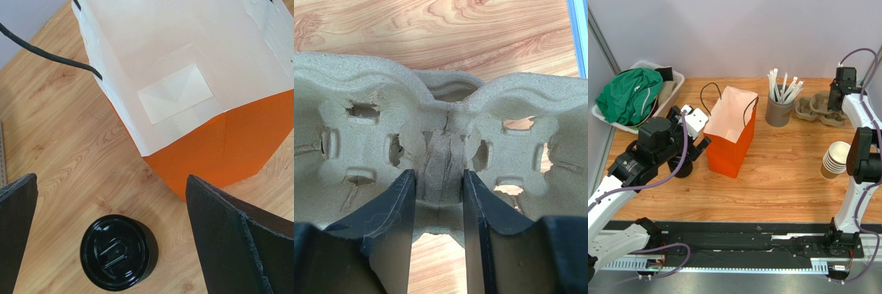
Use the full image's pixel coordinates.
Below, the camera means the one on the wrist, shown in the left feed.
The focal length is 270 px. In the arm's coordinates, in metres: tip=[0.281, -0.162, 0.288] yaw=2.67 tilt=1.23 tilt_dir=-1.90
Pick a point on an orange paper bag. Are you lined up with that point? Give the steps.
Orange paper bag: pixel (228, 147)
Where the gripper would land, going straight down: (180, 219)
Offset right in the picture ~ 0.066 m
Offset up in the picture ~ 0.039 m
Picture right, in the arm's axes = (cos(yaw), sin(yaw)) = (cos(2.67), sin(2.67)) = (-0.891, 0.454)
Picture up, in the arm's axes = (-sin(yaw), cos(yaw)) = (-0.454, -0.891)
Move = offset right * picture right + offset up * picture up = 0.066 * (-0.891, 0.454) + 0.039 * (-0.454, -0.891) = (-0.077, -0.005) m
Goal = tip + move = (0.281, -0.162) + (-0.077, -0.005) = (0.204, -0.167) m
Length of the move = sqrt((-0.077)**2 + (-0.005)**2) = 0.077 m
Lined up (within 0.02 m)? 0.077 >= 0.02, so no
